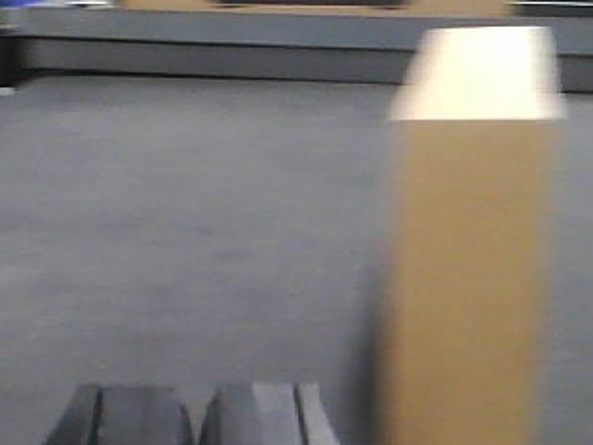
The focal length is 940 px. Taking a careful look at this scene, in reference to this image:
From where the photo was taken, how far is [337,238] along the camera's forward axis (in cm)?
64.8

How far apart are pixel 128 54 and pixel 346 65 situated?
27.4cm

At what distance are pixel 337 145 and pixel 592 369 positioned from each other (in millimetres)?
409

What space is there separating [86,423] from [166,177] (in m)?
0.679

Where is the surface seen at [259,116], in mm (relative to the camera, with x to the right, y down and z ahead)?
(-38, -108, 957)

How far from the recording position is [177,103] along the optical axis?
1.013 meters

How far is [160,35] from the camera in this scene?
3.725 feet

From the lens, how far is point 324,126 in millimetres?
926

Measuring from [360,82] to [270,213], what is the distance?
44.8cm

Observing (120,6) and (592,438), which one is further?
(120,6)

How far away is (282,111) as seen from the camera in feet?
3.225

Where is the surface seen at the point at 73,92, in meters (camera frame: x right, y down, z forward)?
(-0.260, -0.152, 1.073)

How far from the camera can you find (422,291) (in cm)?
36.9

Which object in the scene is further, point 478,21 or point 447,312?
point 478,21

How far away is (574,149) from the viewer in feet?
2.834

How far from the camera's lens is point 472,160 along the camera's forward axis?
346 millimetres

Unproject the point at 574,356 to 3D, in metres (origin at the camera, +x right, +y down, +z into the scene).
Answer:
(0.140, 0.068, 0.507)

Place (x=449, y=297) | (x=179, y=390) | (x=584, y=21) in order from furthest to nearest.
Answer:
1. (x=584, y=21)
2. (x=179, y=390)
3. (x=449, y=297)

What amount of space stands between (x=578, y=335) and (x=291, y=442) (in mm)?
458

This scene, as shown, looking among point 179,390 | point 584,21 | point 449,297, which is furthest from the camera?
point 584,21

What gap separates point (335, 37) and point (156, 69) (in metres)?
0.227

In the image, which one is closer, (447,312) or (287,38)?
(447,312)

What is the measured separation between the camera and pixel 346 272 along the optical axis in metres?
0.595
